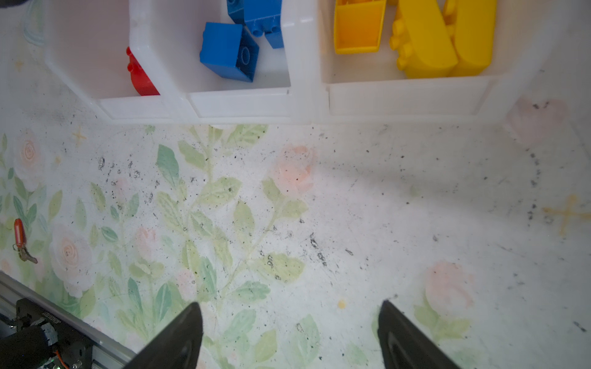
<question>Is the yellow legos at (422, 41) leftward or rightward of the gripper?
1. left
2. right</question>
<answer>2</answer>
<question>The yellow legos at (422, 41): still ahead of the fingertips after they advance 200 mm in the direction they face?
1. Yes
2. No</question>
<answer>2</answer>
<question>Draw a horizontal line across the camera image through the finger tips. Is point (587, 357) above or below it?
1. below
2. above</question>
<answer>1</answer>
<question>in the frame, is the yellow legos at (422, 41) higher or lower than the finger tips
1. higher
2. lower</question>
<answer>1</answer>
